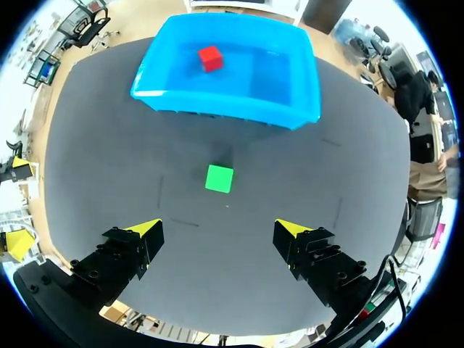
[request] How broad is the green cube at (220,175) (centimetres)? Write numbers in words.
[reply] Three centimetres.
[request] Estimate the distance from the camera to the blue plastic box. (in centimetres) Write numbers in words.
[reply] Twenty-one centimetres.
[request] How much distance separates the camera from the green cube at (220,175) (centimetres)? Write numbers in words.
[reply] Eighteen centimetres.
